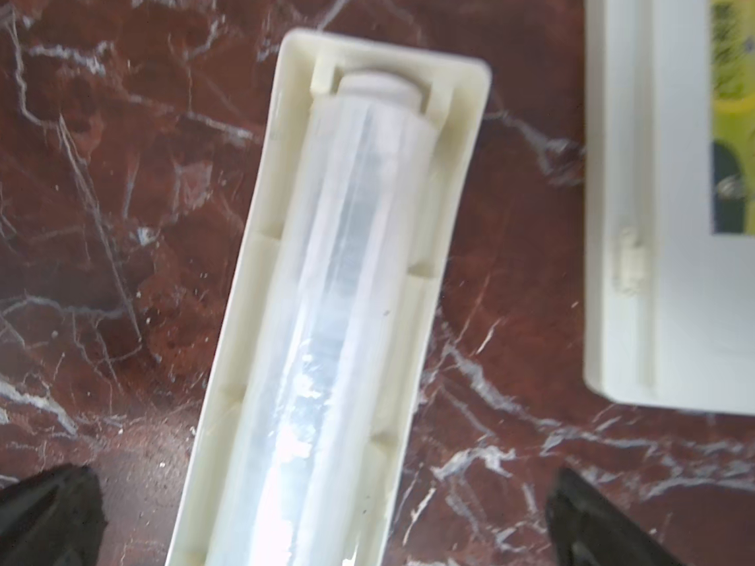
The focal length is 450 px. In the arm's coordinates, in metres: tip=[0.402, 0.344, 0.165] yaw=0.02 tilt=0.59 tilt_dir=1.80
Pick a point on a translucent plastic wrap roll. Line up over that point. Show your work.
Translucent plastic wrap roll: pixel (338, 274)
Spot straight below the gripper: (362, 393)
Offset right in the image ≈ -0.009 m
Offset up in the image ≈ 0.045 m
Image right, in the arm's axes = (cos(yaw), sin(yaw)) = (cos(0.02), sin(0.02)) = (1.000, 0.020)
Image up, in the arm's axes = (-sin(yaw), cos(yaw)) = (-0.020, 1.000)
Move = offset right * image right + offset up * image up = -0.009 * (1.000, 0.020) + 0.045 * (-0.020, 1.000) = (-0.010, 0.045) m
Target = tip + move = (0.402, 0.344) + (-0.010, 0.045) = (0.392, 0.389) m
Distance to move = sqrt((-0.010)^2 + 0.045^2) = 0.046 m
Already lined up (within 0.02 m)? 0.046 >= 0.02, so no
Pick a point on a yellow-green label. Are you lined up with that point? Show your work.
Yellow-green label: pixel (741, 109)
Spot straight below the gripper: (362, 393)
Offset right in the image ≈ 0.170 m
Offset up in the image ≈ 0.117 m
Image right, in the arm's axes = (cos(yaw), sin(yaw)) = (cos(0.02), sin(0.02)) = (1.000, 0.020)
Image up, in the arm's axes = (-sin(yaw), cos(yaw)) = (-0.020, 1.000)
Move = offset right * image right + offset up * image up = 0.170 * (1.000, 0.020) + 0.117 * (-0.020, 1.000) = (0.168, 0.120) m
Target = tip + move = (0.402, 0.344) + (0.168, 0.120) = (0.570, 0.464) m
Distance to move = sqrt(0.168^2 + 0.120^2) = 0.206 m
Lined up (within 0.02 m)? 0.206 >= 0.02, so no
